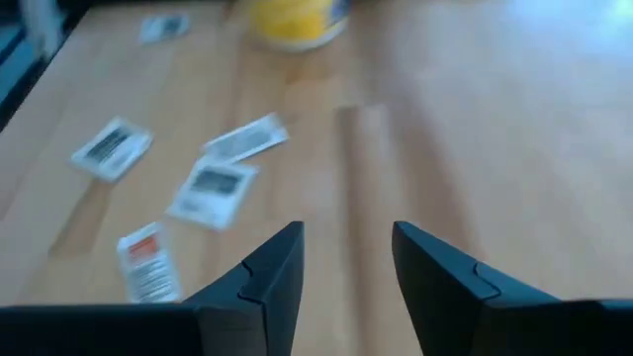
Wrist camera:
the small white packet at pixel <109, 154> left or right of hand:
Left
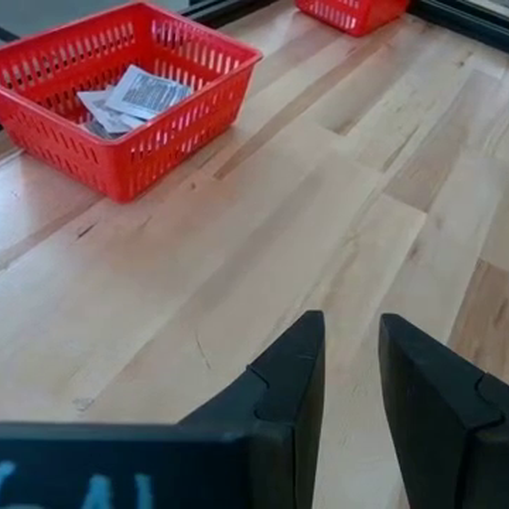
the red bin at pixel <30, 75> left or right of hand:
Left
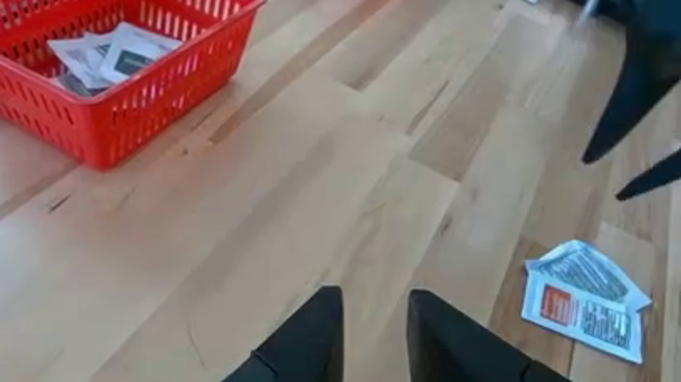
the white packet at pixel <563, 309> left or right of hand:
Right
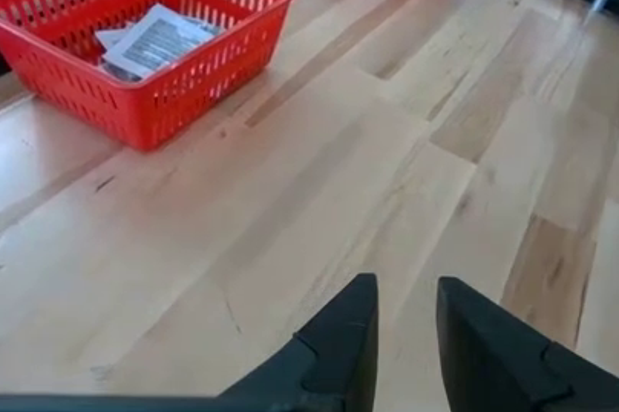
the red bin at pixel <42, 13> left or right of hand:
Left
